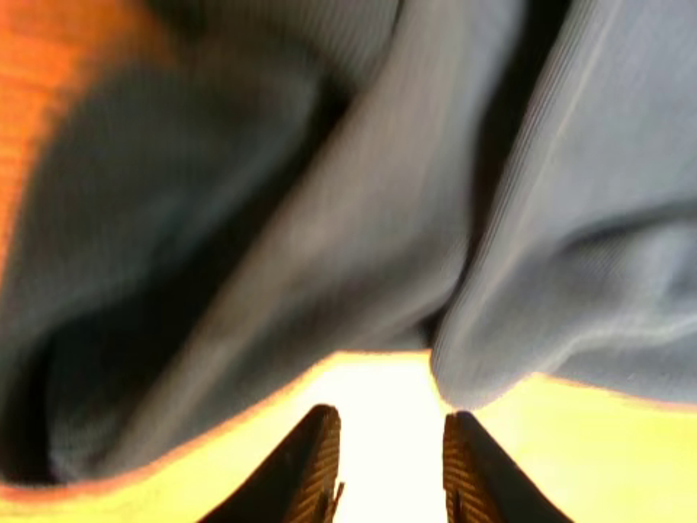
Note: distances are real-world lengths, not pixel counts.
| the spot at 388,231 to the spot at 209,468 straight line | 12.6 cm. |
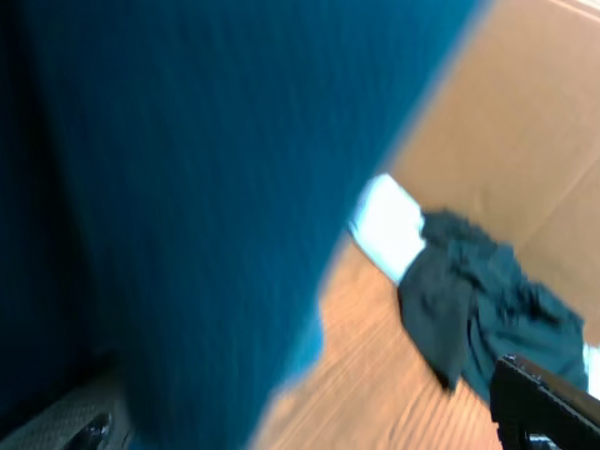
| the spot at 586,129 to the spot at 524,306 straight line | 33.0 cm. |
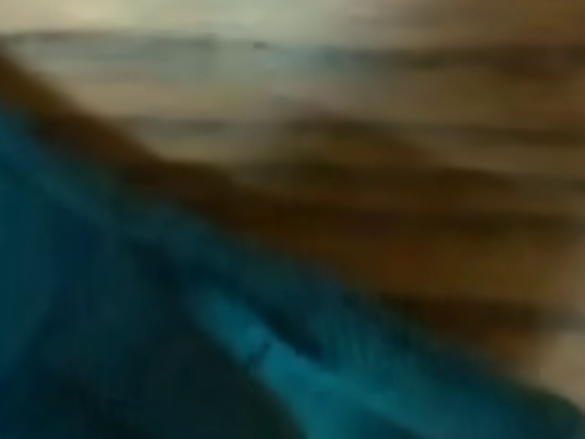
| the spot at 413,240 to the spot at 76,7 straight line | 3.7 cm. |
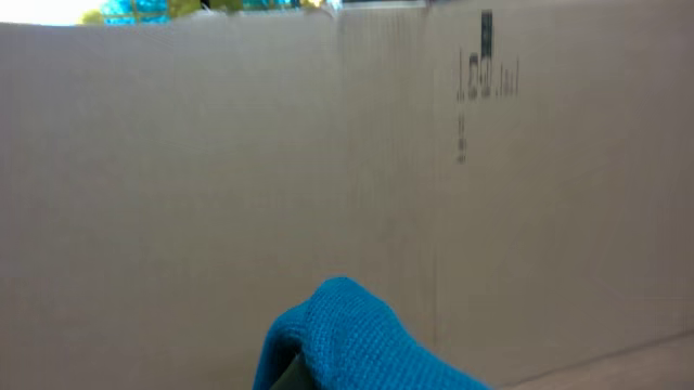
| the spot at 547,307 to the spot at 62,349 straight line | 82.8 cm. |
